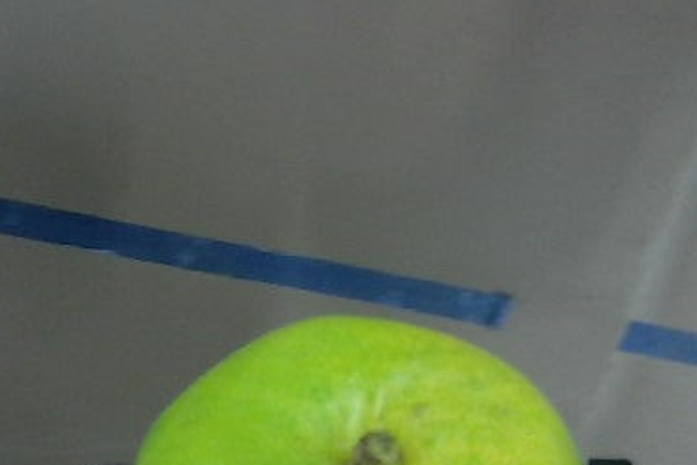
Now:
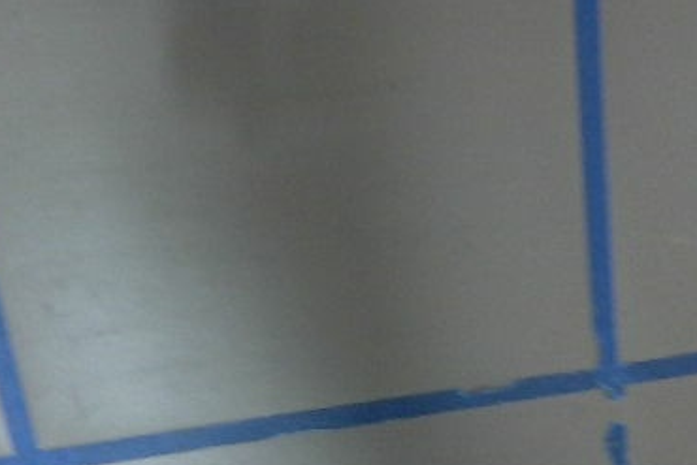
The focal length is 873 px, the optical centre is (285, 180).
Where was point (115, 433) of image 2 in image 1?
out of view
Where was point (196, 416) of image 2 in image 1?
out of view
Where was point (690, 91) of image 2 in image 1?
out of view
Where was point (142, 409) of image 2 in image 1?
out of view
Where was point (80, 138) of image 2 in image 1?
out of view
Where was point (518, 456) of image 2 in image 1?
out of view
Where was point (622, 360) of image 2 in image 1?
out of view
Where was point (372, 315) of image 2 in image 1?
out of view
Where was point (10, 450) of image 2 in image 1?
out of view
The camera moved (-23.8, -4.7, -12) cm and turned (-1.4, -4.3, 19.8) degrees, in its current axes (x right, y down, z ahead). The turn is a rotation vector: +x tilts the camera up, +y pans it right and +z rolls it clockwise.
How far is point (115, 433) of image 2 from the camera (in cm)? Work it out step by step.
Match in image 1: out of view, so can't triangulate
Depth by eye ≈ 34.4 cm
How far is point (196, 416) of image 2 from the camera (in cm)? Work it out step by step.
Match in image 1: out of view, so can't triangulate
Depth by eye ≈ 34.5 cm
